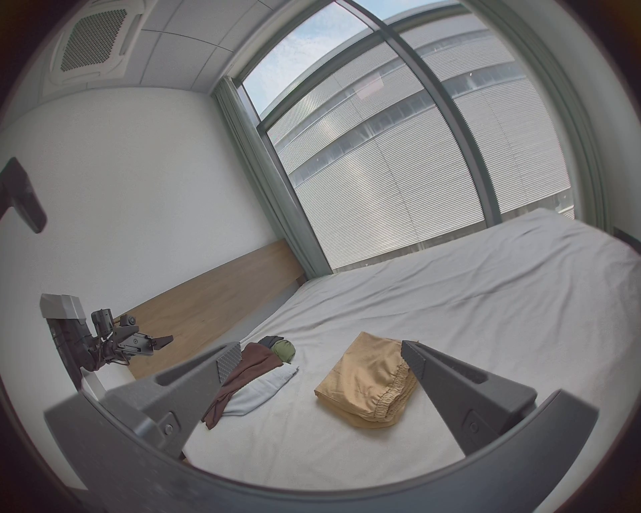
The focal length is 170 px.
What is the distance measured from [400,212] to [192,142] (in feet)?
6.144

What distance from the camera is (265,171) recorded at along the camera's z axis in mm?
1423

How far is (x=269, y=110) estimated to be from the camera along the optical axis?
1413 millimetres

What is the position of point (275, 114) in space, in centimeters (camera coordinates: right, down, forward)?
(-43.3, -136.5, 134.7)

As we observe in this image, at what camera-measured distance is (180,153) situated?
1.042 meters

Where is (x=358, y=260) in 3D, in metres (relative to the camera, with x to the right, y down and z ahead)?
(0.330, 0.032, 1.486)

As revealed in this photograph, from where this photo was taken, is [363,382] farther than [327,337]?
No

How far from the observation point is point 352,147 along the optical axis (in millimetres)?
1210

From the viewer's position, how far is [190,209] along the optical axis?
1045 mm

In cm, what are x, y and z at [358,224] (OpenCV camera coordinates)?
(31.4, -26.0, 139.1)

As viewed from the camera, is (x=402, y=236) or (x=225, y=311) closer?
(x=225, y=311)

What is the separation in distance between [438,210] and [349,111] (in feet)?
3.376

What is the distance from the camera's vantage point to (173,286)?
828 mm

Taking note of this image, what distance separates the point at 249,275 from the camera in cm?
123.1

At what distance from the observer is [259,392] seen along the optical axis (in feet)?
1.541

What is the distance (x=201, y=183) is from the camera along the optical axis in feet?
3.816

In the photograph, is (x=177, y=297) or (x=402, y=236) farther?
(x=402, y=236)

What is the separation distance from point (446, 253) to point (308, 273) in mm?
1164

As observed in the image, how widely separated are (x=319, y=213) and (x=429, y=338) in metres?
1.311

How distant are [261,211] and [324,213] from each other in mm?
615

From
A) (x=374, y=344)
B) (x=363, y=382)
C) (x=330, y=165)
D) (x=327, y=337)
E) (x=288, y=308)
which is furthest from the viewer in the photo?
(x=330, y=165)

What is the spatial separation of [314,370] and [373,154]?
54.52 inches

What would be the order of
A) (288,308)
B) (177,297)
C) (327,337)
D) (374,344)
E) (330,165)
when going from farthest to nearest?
(330,165), (288,308), (177,297), (327,337), (374,344)
